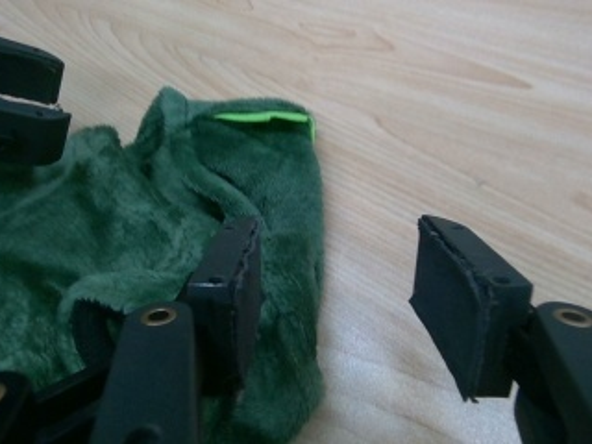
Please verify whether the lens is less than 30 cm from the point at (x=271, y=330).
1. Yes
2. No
1

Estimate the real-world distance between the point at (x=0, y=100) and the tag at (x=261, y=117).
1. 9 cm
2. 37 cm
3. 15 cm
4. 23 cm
1

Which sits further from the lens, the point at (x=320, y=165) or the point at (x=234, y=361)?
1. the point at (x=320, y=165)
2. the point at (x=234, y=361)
1

